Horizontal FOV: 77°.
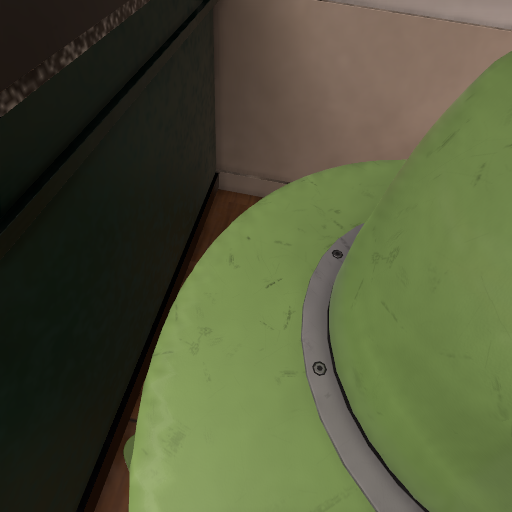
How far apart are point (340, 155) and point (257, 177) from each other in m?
0.46

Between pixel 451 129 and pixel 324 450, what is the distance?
11.8 cm

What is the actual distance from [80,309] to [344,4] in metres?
1.30

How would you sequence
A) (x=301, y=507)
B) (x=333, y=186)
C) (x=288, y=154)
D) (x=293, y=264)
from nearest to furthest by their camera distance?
(x=301, y=507), (x=293, y=264), (x=333, y=186), (x=288, y=154)

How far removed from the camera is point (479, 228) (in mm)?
75

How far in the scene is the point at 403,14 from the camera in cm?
112.6

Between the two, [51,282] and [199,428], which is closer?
[199,428]

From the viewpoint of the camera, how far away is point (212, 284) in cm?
15.4

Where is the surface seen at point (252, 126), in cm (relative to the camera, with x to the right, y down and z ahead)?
(-1.7, -63.4, 156.6)

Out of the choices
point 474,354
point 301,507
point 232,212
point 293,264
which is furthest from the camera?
point 232,212

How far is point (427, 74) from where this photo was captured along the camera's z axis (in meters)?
1.26

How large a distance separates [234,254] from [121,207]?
0.73 meters

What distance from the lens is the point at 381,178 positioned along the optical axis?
0.21 metres

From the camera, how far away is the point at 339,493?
0.11 m

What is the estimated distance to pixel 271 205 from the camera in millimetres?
191

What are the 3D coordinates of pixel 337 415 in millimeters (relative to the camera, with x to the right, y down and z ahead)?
(31, 61, 122)

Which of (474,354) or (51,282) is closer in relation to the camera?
(474,354)

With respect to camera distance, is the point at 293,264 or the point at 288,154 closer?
the point at 293,264

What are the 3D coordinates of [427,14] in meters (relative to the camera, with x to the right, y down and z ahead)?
(0.606, -0.853, 1.130)

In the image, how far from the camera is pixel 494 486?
7.4 cm

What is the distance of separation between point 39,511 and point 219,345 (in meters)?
0.91

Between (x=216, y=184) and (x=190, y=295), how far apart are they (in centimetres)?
171.2

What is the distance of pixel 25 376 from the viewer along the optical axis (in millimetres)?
580
